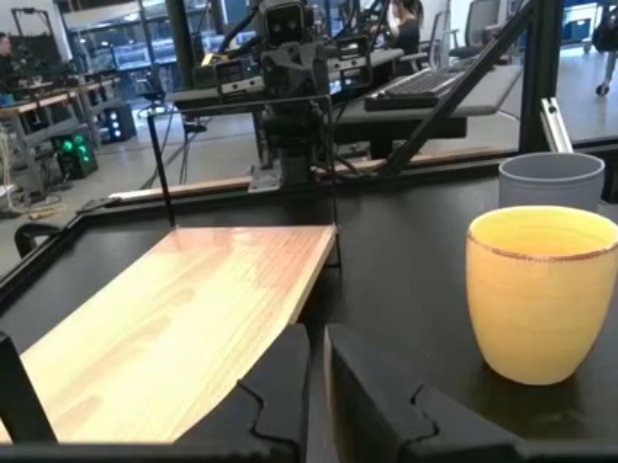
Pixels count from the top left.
How much length does the orange mug seen at (542, 291) have?
(a) 0.062 m
(b) 0.125 m
(b) 0.125 m
How far apart are the board seen at (153, 335) and the orange mug seen at (542, 291) in real space, point to point?
(a) 0.542 m
(b) 0.276 m
(b) 0.276 m
Looking at this photo, what's the depth of the orange mug seen at (542, 291)?
(a) 2.954 m
(b) 0.278 m
(c) 0.611 m
(d) 1.343 m
(b) 0.278 m
